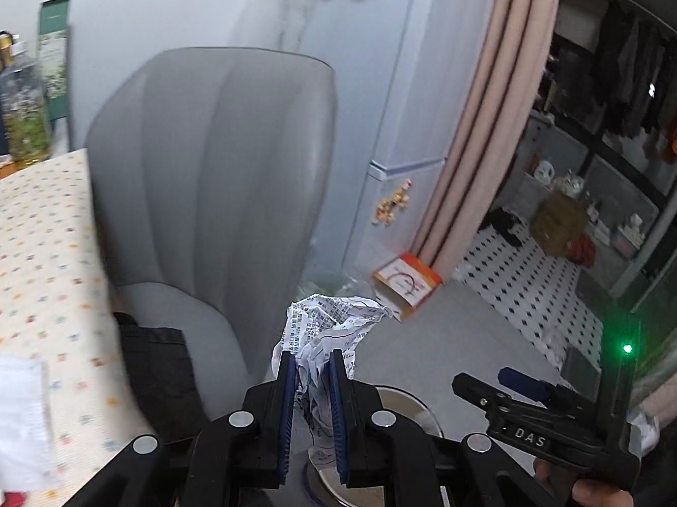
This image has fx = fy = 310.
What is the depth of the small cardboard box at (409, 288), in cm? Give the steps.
Real span ≈ 22.0 cm
Edges: (385, 265), (423, 302)
Span in the image = √((423 − 385)² + (302 − 265)²) = 53 px
Depth = focal length × real span / span in the image = 310 × 22.0 / 53 = 128.7 cm
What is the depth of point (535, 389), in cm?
22.3
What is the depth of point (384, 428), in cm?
7.2
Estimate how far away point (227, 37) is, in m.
0.773
